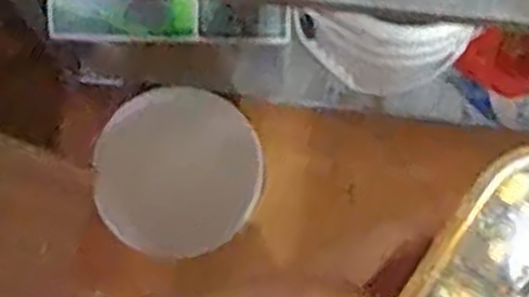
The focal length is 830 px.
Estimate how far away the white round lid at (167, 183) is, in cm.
131.3
